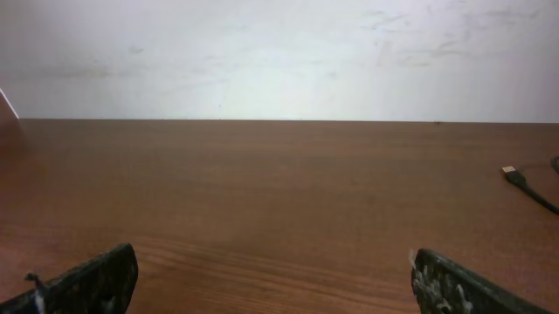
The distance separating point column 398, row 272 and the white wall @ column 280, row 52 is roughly 45.6cm.
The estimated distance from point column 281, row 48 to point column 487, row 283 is 56.4cm.
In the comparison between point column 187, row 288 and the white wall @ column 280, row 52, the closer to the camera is point column 187, row 288.
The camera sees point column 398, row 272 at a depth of 27.9cm.
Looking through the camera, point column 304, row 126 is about 60.6cm away.
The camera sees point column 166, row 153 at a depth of 56.3cm.
